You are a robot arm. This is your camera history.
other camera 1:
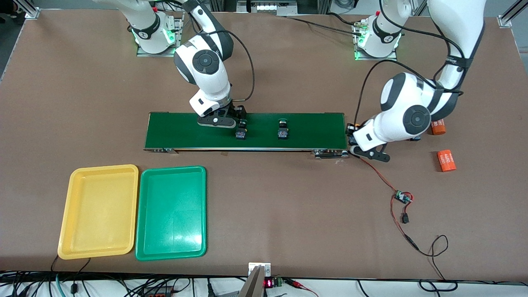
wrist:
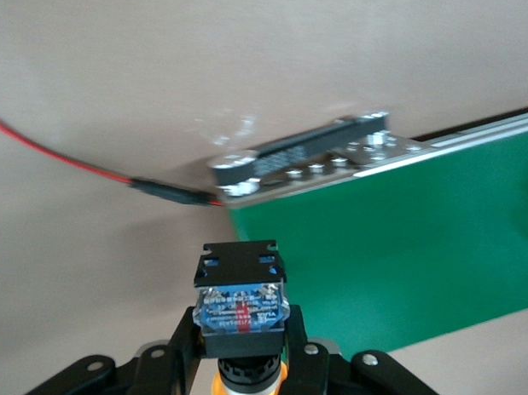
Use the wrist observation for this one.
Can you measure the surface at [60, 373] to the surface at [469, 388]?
46.6cm
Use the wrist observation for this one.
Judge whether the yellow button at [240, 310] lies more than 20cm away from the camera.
no
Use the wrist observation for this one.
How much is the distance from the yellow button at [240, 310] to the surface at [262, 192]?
8.5cm
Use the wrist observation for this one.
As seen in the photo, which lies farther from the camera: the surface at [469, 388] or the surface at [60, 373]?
the surface at [469, 388]
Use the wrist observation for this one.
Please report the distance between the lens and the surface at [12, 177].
23.1cm
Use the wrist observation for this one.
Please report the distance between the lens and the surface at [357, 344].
24.7cm
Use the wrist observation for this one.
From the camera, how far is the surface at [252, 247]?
14.8cm
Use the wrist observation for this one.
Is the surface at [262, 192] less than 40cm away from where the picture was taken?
yes
